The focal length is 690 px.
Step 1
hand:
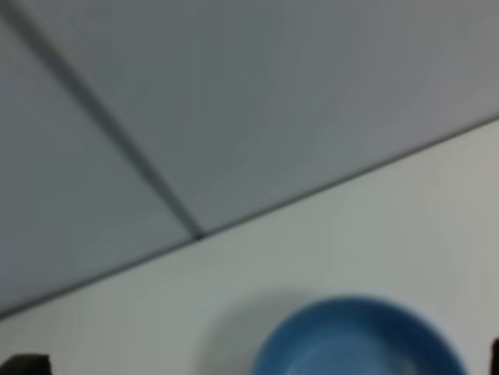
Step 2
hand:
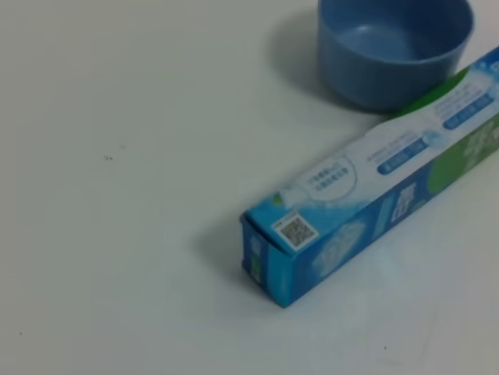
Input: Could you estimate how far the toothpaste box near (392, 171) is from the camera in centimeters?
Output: About 41.7 centimeters
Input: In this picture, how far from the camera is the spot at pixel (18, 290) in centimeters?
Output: About 41.6 centimeters
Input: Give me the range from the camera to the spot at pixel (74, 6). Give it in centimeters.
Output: About 59.7 centimeters
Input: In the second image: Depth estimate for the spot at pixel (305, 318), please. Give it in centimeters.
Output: About 41.3 centimeters
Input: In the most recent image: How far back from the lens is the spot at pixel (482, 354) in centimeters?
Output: About 40.4 centimeters
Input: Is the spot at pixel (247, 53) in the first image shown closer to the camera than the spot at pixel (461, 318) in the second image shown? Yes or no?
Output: Yes
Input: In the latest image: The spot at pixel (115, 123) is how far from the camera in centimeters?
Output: About 51.1 centimeters
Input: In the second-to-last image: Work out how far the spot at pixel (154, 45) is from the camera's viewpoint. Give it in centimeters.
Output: About 24.9 centimeters
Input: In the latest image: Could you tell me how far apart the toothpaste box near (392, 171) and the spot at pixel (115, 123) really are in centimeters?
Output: About 21.0 centimeters
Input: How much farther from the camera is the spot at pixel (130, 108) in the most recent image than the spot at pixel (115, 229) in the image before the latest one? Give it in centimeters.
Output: 14.9 centimeters
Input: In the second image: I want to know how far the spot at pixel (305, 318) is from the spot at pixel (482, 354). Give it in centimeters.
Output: About 10.4 centimeters
